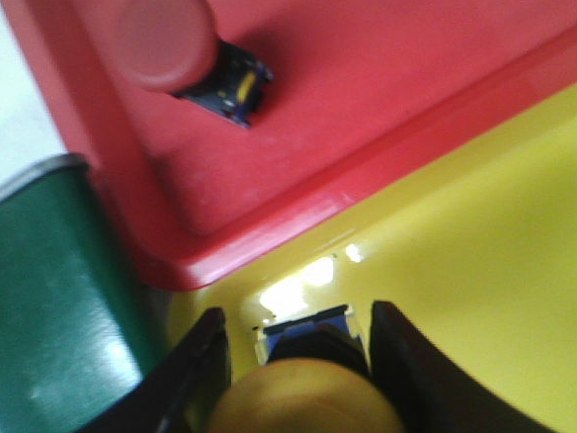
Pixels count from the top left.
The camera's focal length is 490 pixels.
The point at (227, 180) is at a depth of 0.24 m.
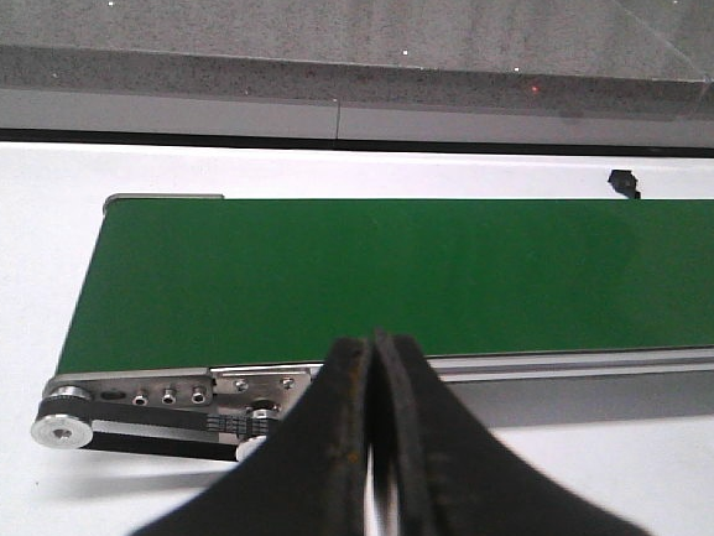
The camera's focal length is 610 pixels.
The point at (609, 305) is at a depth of 0.39 m.
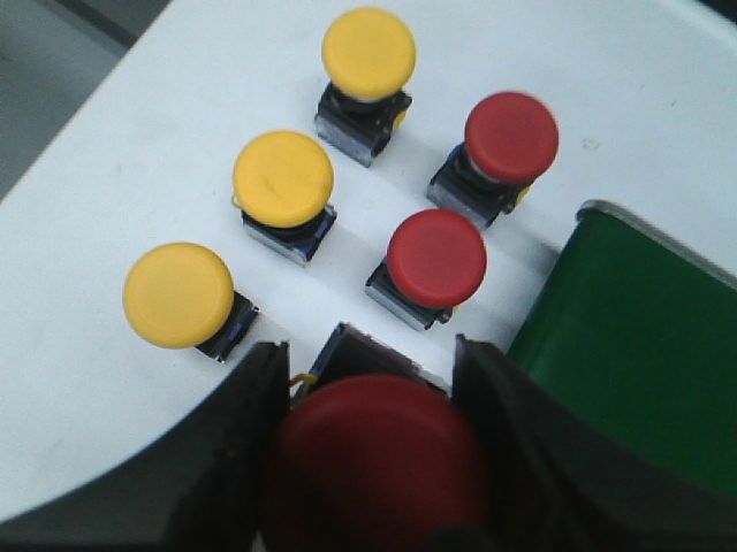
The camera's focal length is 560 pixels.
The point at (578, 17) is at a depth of 0.33 m.
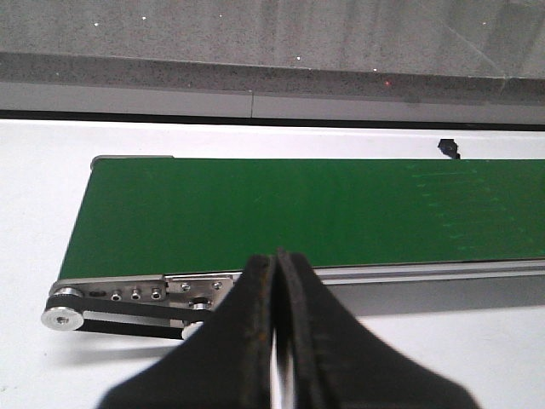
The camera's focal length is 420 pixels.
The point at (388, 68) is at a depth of 0.60 m.
